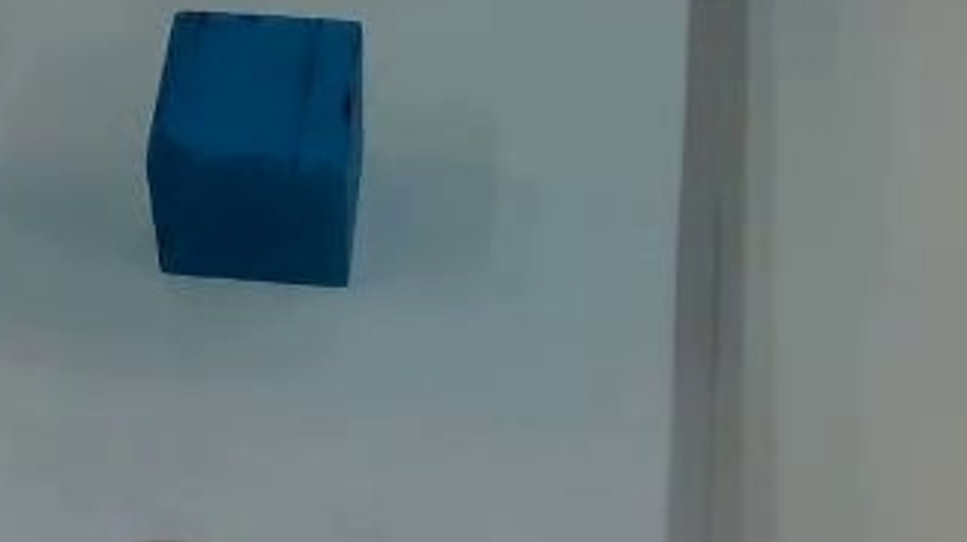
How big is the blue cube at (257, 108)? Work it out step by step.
True span: about 6.6 cm
Edges: (246, 277), (264, 17)
Span in pixels = sqrt((264 - 246)^2 + (277 - 17)^2) = 261 px
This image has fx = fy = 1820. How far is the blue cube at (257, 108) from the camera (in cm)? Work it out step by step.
Distance = focal length * true span / span in pixels = 1820 * 6.6 / 261 = 46.0 cm
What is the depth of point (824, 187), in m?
0.490
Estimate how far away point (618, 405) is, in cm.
44.3
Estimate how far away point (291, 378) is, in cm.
44.9
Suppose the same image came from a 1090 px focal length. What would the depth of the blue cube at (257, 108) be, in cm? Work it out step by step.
Distance = focal length * true span / span in pixels = 1090 * 6.6 / 261 = 27.6 cm
